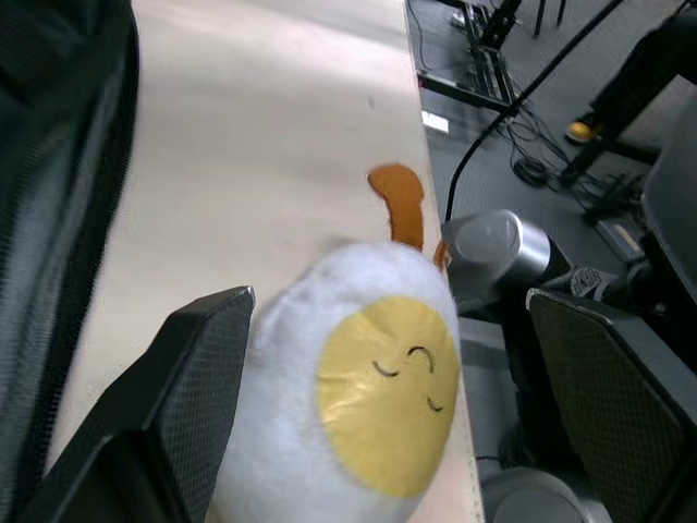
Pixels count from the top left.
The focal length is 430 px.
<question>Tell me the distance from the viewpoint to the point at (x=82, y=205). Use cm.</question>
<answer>14.1cm</answer>
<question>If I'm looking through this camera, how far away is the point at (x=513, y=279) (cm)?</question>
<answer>36.4cm</answer>
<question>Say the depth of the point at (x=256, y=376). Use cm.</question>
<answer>10.0cm</answer>
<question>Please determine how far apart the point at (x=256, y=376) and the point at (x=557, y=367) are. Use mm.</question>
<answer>66mm</answer>
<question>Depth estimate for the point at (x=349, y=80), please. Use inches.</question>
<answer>9.3in</answer>
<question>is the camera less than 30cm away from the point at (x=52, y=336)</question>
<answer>yep</answer>
